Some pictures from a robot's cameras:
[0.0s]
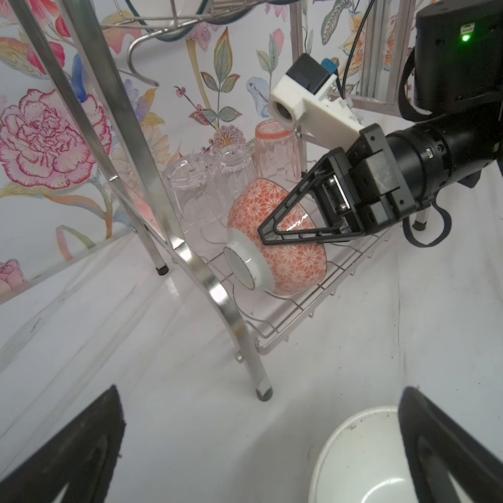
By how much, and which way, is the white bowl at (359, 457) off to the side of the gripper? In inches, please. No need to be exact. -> right by 3 inches
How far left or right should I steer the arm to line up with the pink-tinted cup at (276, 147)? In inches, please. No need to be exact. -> right by 1 inch
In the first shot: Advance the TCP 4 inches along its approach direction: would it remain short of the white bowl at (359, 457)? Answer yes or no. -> no
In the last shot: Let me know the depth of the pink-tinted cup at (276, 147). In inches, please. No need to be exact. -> 16 inches
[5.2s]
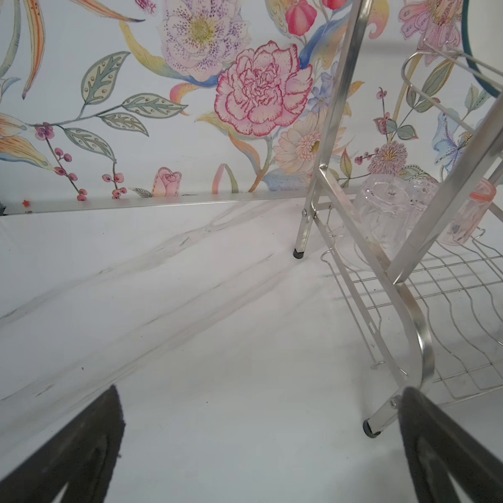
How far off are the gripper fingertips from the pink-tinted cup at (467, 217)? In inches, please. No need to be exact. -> 17 inches
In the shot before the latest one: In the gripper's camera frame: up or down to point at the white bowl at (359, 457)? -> down
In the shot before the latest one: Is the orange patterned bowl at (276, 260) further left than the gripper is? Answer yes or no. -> no
